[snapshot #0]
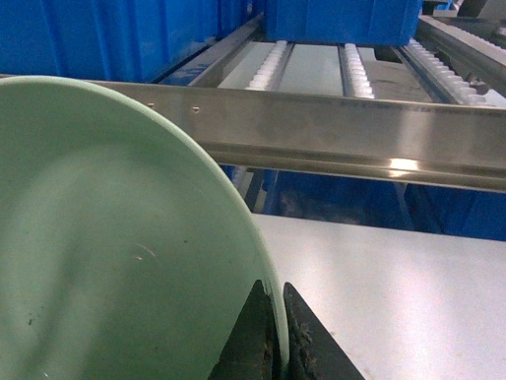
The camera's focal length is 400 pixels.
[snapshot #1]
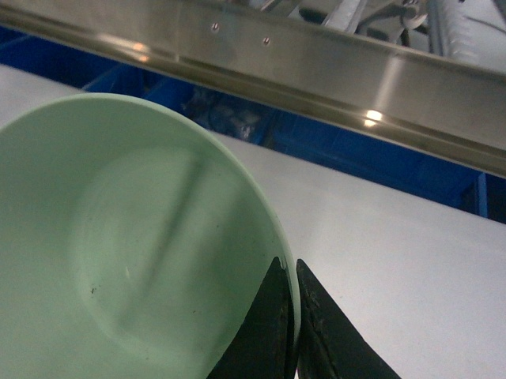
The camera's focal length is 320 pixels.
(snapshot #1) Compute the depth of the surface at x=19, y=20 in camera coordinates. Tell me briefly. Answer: About 42.1 centimetres.
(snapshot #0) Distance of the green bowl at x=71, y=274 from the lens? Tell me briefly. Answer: 13.6 centimetres or so.
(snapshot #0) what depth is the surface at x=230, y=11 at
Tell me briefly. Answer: Estimated at 89.5 centimetres.
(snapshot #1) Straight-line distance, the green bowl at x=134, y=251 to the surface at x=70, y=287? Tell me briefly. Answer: About 3.3 centimetres apart.
